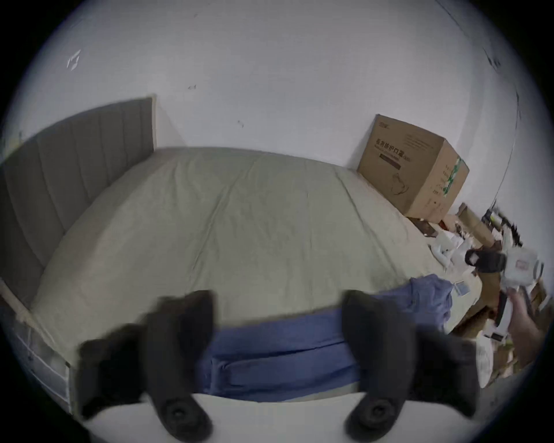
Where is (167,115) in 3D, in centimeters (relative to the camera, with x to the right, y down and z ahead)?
(-68.9, -67.3, 73.2)

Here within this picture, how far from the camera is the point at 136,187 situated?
1.521ft

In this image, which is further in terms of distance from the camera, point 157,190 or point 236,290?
point 157,190

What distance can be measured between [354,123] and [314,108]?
31.9 cm

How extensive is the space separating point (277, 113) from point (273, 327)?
1049 millimetres

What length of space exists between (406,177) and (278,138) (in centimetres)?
81.9

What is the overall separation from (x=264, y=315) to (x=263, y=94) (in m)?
1.05

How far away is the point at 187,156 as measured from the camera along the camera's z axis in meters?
0.75

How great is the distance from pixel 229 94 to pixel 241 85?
0.291ft

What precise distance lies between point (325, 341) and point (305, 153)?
42.56 inches

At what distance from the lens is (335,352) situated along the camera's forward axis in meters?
0.21

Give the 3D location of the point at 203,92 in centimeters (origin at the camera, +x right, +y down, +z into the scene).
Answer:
(-43.1, -76.4, 70.1)

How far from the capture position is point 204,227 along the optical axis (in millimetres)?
387

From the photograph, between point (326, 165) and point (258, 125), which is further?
point (326, 165)

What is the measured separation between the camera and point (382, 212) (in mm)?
673

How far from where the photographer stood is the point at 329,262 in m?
0.38

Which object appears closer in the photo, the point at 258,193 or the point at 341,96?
the point at 258,193

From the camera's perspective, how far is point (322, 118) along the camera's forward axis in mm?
907

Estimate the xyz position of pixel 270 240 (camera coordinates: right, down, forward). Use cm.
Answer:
(-1.6, 4.6, 39.8)

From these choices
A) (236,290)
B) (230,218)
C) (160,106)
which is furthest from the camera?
(160,106)

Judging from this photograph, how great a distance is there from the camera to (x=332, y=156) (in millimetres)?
1092

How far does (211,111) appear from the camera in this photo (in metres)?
0.79

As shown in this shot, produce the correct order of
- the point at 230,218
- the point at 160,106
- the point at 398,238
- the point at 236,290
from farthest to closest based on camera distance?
the point at 160,106
the point at 398,238
the point at 230,218
the point at 236,290
